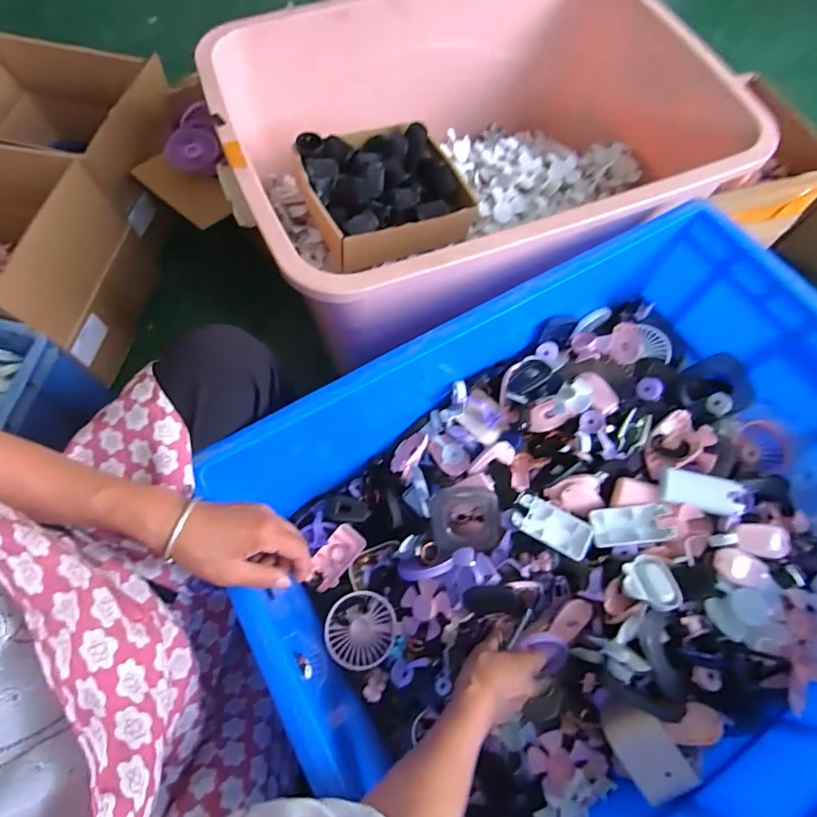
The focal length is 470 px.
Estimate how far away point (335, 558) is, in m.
0.650
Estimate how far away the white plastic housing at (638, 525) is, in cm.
57.6
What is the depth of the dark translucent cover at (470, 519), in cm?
61.5
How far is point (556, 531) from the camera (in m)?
0.576
